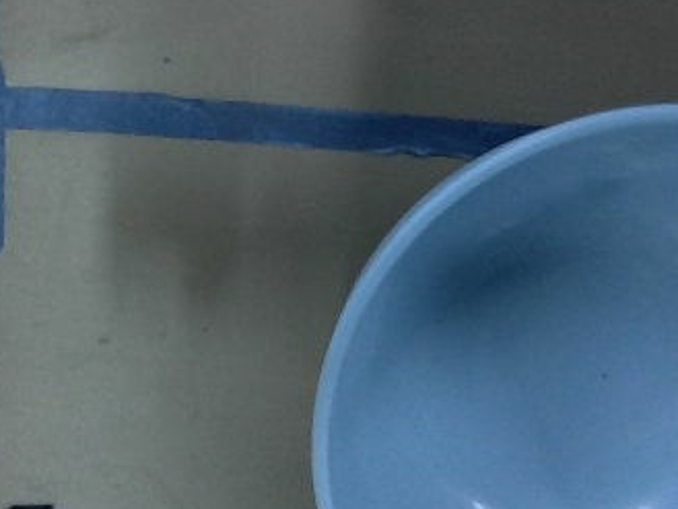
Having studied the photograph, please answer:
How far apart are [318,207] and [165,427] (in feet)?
0.23

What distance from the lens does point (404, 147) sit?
235 mm

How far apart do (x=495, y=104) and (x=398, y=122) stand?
0.93 inches

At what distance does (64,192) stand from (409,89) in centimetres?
8.8

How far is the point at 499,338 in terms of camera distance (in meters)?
0.23

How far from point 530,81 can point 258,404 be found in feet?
0.35

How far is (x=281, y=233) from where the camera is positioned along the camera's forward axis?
237 millimetres

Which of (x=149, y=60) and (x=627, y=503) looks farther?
(x=627, y=503)

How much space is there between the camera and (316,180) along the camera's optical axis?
0.23 meters

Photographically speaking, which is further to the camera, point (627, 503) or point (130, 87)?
point (627, 503)

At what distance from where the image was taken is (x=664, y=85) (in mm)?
239

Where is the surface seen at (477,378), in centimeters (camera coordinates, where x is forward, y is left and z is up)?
(23.7, -3.3, -3.0)

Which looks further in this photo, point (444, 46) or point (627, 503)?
point (627, 503)

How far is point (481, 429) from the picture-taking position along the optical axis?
24.0 cm

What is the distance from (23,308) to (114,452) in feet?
0.15

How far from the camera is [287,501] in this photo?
255mm

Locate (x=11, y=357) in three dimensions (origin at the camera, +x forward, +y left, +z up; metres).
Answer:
(0.238, 0.084, -0.026)

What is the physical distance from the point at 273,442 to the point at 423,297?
5.9 centimetres

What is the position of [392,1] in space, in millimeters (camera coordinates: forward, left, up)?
(227, -13, 60)

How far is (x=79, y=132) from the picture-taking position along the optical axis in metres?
0.23

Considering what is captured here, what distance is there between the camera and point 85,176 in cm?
22.9
